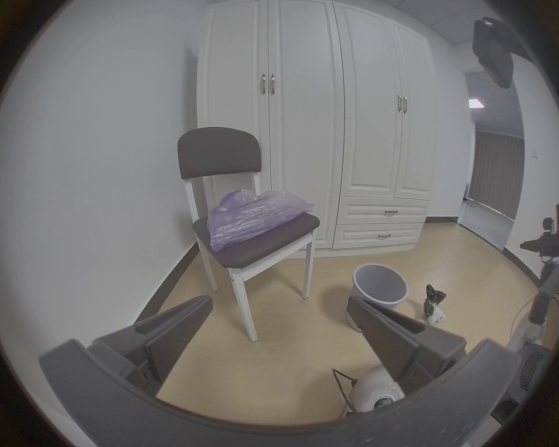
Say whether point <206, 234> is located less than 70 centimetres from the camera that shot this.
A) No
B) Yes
B
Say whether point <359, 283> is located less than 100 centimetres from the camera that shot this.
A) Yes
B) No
A
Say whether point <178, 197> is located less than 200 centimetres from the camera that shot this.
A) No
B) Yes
B
